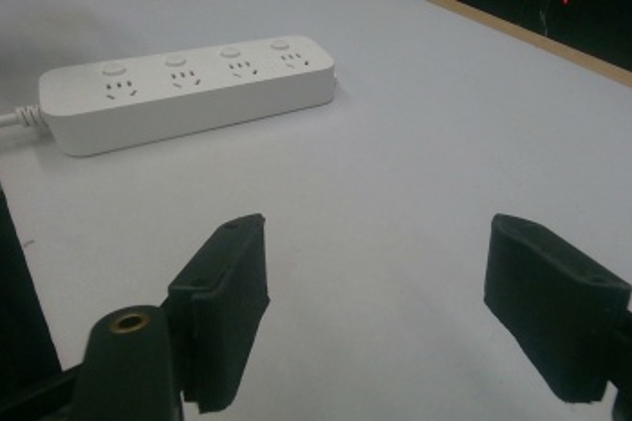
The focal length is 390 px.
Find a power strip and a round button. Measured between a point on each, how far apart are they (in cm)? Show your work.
Power strip: pixel (121, 103), depth ≈ 24.8 cm
Round button: pixel (114, 69), depth ≈ 27.5 cm
Offset across the image ≈ 3.7 cm
Depth offset = 27.5 - 24.8 = 2.7 cm
Straight-line distance = √(offset across the image² + depth offset²) = √(3.7² + 2.7²) = 4.6 cm
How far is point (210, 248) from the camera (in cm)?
8.4
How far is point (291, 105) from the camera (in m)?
0.307
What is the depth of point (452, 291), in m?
0.203
